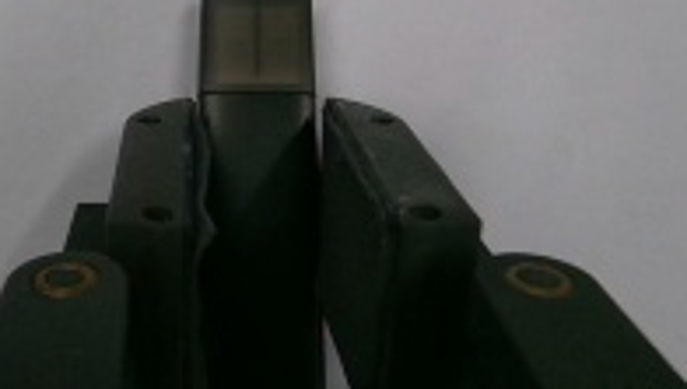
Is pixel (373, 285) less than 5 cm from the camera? no
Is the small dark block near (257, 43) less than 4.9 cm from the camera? no
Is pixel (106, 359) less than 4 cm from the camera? no
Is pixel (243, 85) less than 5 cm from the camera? no
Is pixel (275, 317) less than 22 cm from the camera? yes
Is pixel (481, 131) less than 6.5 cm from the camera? no
